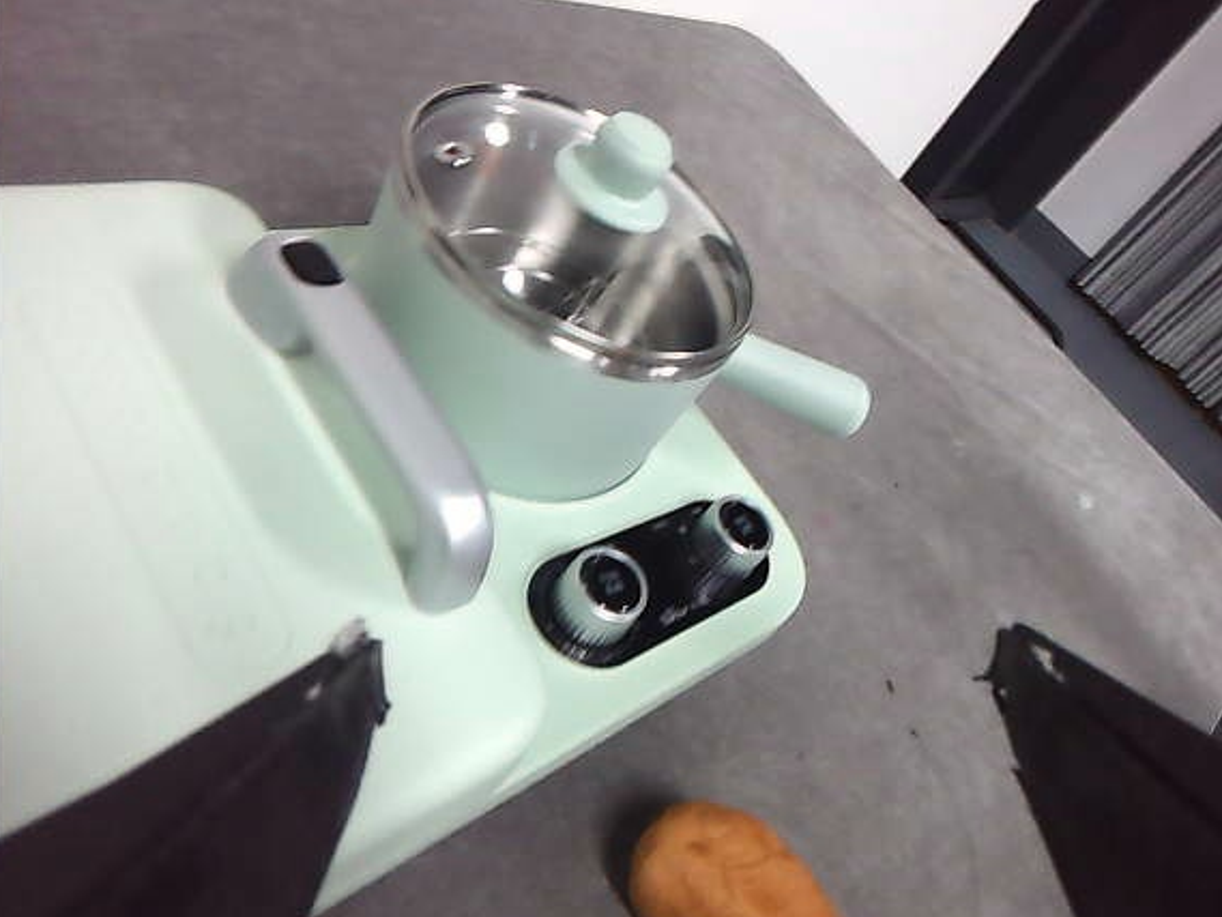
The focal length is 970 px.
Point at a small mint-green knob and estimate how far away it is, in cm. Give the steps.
Location: (615, 172)
Edge pixels: (594, 140), (667, 212)
Size in the image = √((667 − 594)² + (212 − 140)²) = 103 px
Physical size ≈ 4.0 cm
Distance = focal length × physical size ÷ size in the image = 970 × 4.0 ÷ 103 = 37.7 cm
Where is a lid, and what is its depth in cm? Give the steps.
Location: (557, 209)
Edge pixels: (418, 112), (745, 330)
Size in the image = √((745 − 418)² + (330 − 112)²) = 393 px
Physical size ≈ 15.5 cm
Distance = focal length × physical size ÷ size in the image = 970 × 15.5 ÷ 393 = 38.3 cm
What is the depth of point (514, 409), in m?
0.364
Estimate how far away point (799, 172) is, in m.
0.909
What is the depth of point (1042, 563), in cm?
69.0
